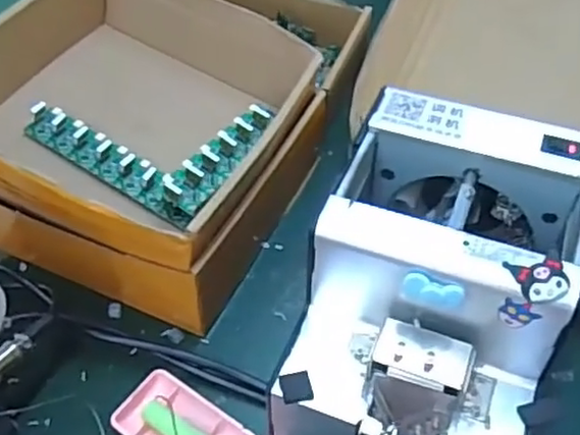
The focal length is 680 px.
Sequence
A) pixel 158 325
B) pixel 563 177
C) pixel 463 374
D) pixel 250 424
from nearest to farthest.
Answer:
pixel 463 374
pixel 563 177
pixel 250 424
pixel 158 325

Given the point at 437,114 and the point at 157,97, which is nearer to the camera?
the point at 437,114

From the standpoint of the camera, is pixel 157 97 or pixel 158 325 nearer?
pixel 158 325

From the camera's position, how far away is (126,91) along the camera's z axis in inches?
20.93

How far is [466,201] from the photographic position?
360mm

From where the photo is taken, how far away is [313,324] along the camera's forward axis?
36.8 centimetres

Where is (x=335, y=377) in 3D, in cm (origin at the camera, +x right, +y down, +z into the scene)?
(2.3, 8.1, 34.7)

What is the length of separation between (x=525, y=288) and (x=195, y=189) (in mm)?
229

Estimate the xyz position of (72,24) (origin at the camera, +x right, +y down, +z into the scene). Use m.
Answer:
(-0.171, -0.151, 0.532)

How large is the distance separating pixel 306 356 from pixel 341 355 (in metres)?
0.019

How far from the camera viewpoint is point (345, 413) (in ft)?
1.102

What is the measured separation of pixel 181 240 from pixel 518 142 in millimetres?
192

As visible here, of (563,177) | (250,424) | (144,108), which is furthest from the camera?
(144,108)

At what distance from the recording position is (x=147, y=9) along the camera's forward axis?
0.550 meters

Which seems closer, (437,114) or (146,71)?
(437,114)

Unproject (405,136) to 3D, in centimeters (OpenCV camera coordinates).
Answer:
(6.4, -4.5, 38.2)

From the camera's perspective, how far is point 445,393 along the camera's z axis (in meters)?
0.322

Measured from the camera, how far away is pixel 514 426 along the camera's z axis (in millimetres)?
331

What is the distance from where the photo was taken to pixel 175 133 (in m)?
0.525

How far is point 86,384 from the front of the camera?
420mm

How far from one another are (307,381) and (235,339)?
115 mm

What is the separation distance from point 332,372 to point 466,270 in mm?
87

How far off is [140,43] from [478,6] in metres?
0.374
